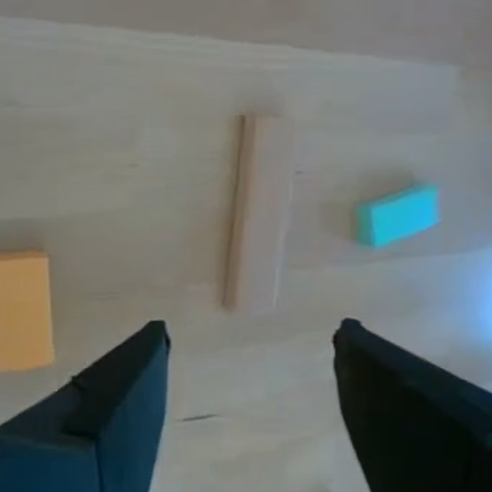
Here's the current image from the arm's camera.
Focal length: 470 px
> Picture this frame reflected across its vertical center line. On which side of the long wooden block at <268, 141>, right or left, does the teal block at <394, 216> land?
Left
> A person facing toward the camera: which side of the long wooden block at <268, 141> is the teal block at <394, 216> on for them, right or left?
Left
